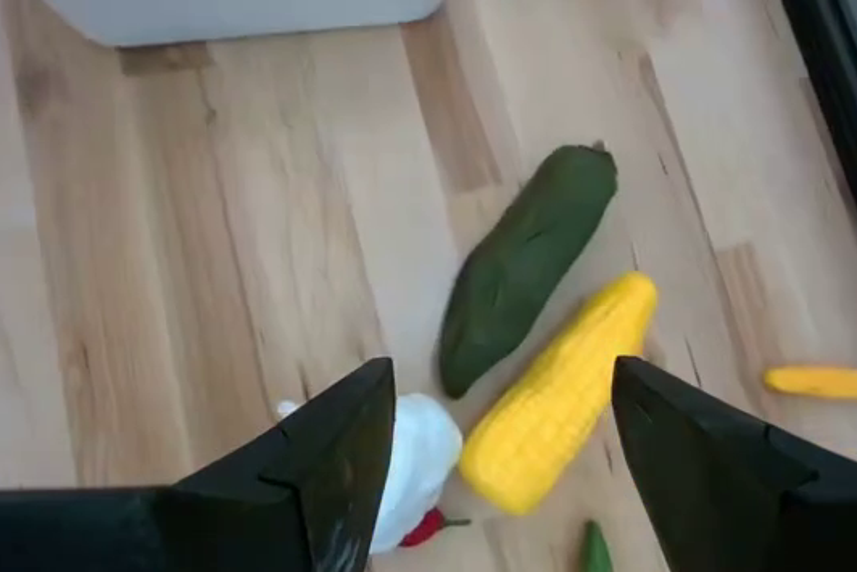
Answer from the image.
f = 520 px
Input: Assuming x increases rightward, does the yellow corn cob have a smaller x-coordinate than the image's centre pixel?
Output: no
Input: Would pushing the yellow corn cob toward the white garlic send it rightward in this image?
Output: no
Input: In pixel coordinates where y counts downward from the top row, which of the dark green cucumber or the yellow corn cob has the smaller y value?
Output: the dark green cucumber
